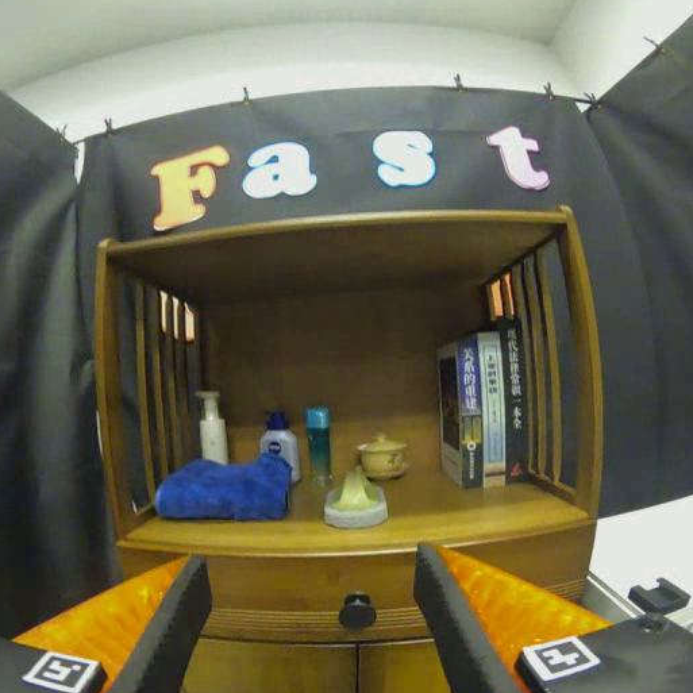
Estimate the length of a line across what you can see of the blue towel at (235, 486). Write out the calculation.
Real size ≈ 17.7 cm
Endpoints: (158, 486), (289, 486)
Size in the image = 289 - 158 = 131 px
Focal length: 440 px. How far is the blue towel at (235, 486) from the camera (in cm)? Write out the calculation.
Depth = focal length * real size / size in the image = 440 * 17.7 / 131 = 59.5 cm
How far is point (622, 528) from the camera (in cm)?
61.5
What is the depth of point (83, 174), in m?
1.540
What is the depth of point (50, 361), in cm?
131.9
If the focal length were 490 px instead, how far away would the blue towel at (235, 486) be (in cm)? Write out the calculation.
Depth = focal length * real size / size in the image = 490 * 17.7 / 131 = 66.2 cm
